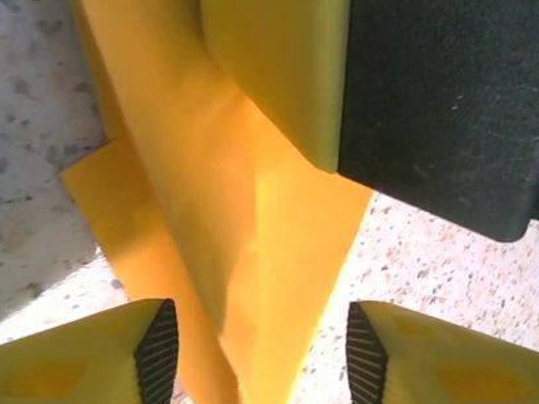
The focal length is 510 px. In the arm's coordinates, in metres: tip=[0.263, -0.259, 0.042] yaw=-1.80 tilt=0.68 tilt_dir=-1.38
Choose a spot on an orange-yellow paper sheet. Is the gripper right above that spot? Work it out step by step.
Orange-yellow paper sheet: at (209, 215)
Where the gripper would land: (186, 265)
Offset right in the image ≈ 0.007 m
Offset up in the image ≈ 0.011 m
Image right, in the arm's axes = (cos(yaw), sin(yaw)) = (cos(-1.80), sin(-1.80)) = (-0.227, -0.974)
Image up, in the arm's axes = (-sin(yaw), cos(yaw)) = (0.974, -0.227)
Move = offset right · image right + offset up · image up = 0.007 · (-0.227, -0.974) + 0.011 · (0.974, -0.227) = (0.009, -0.009) m
Goal = tip + move = (0.263, -0.259) + (0.009, -0.009) = (0.272, -0.268) m
Distance to move = √(0.009² + (-0.009)²) = 0.013 m
Lined up (within 0.02 m)? 0.013 < 0.02, so yes
